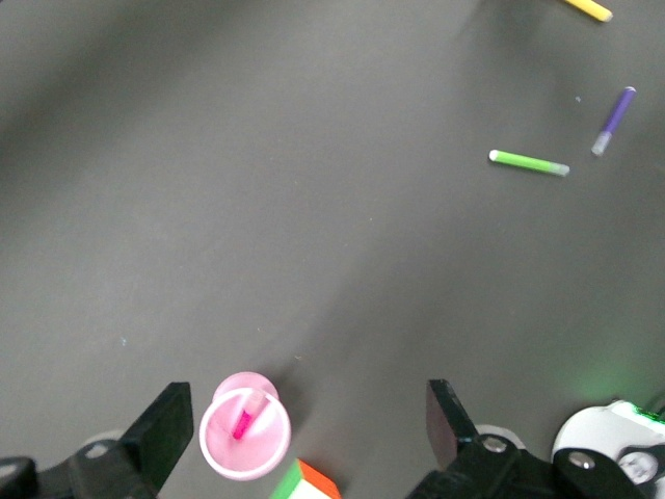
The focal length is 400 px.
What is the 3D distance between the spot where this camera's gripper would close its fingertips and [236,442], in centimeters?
34.6

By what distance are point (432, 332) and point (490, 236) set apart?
0.545 ft

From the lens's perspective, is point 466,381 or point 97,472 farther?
point 466,381

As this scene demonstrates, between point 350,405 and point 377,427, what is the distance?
48 mm

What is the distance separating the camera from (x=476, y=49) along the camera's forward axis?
23.93 inches

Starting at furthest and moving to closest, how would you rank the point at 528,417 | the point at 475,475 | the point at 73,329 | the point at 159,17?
the point at 528,417 → the point at 159,17 → the point at 73,329 → the point at 475,475

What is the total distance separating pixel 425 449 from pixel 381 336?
167mm

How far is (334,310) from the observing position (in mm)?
535

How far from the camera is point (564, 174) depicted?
0.621 metres

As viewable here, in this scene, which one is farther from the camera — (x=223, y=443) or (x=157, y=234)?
(x=157, y=234)

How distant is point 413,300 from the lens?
0.559 meters

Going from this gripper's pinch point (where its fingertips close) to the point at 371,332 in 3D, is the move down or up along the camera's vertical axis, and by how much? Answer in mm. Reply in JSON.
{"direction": "down", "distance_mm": 43}

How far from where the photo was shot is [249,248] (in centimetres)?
51.8

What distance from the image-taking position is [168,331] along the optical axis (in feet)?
1.609

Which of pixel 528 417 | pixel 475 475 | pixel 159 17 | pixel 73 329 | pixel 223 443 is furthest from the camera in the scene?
pixel 528 417

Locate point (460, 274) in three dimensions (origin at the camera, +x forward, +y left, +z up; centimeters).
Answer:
(57.6, -17.9, -3.0)

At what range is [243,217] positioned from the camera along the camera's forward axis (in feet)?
1.702

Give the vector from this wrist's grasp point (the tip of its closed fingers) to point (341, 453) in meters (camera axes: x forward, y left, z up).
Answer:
(0.359, -0.018, -0.199)

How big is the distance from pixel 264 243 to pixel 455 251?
27.0 centimetres

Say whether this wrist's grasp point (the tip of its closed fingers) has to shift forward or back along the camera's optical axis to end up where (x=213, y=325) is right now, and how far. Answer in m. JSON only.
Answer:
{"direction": "forward", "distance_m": 0.338}

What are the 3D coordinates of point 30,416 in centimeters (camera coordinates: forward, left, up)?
(45.4, 34.7, -18.4)

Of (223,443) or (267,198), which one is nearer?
(223,443)

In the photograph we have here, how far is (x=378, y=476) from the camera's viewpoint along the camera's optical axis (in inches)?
20.94

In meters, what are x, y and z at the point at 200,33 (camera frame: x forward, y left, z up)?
(0.523, 0.178, 0.288)

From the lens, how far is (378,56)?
1.880ft

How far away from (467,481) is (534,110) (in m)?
0.661

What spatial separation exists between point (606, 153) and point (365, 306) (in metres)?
0.469
